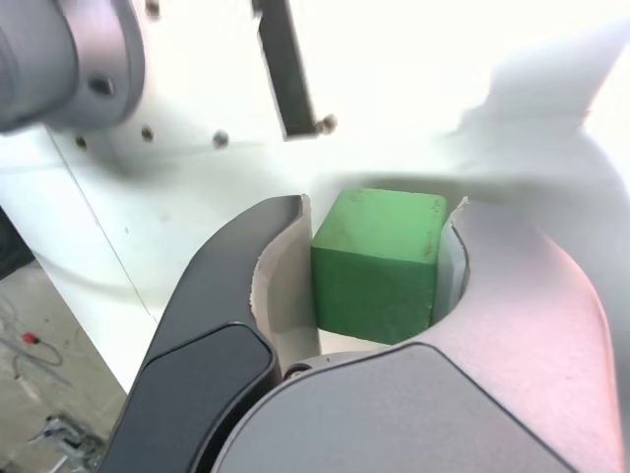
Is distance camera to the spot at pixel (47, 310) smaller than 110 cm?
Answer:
Nope
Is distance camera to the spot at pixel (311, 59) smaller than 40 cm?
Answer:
Yep
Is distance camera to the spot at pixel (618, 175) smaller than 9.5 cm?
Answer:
Nope
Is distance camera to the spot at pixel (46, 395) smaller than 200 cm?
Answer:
Nope
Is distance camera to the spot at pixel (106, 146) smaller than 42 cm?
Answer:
Yep
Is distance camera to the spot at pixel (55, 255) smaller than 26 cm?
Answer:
Nope
